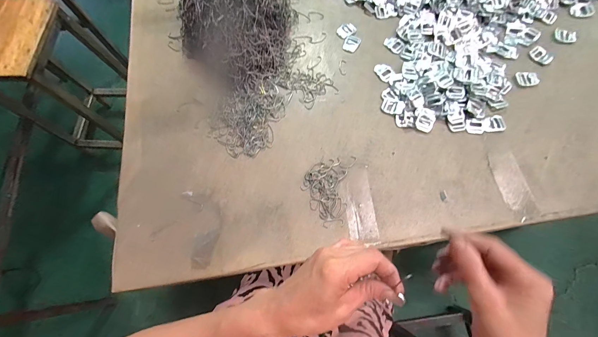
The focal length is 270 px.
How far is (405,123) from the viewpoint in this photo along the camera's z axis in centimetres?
48.2

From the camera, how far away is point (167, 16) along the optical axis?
2.016ft

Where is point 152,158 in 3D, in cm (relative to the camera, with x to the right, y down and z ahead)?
(-25.8, -1.7, 48.4)

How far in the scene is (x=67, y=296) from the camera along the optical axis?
3.877 feet

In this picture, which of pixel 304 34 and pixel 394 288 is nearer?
pixel 394 288

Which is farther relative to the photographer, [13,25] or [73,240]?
[73,240]

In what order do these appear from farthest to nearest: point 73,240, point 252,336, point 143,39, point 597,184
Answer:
point 73,240 > point 143,39 > point 597,184 > point 252,336

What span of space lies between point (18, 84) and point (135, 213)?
111.8 cm

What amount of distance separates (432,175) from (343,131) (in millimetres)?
166

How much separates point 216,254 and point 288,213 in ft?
0.416

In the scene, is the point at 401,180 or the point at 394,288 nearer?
the point at 394,288

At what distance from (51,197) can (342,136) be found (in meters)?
1.516

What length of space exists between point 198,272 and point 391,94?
0.445 metres

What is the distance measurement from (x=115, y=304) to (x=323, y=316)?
121.6 centimetres

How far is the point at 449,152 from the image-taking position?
46.7 centimetres

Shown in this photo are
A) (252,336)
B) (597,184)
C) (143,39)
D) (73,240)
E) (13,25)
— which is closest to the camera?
(252,336)

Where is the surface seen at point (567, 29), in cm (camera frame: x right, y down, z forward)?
(53.3, -27.4, 53.7)

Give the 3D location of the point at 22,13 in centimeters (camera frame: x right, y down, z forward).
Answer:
(-87.3, -49.0, 87.7)

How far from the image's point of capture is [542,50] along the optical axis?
0.516 meters

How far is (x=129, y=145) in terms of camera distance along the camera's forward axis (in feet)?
1.619

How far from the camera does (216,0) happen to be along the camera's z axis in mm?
483

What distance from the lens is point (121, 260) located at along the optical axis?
42.9 centimetres

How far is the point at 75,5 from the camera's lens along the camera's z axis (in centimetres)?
114.2
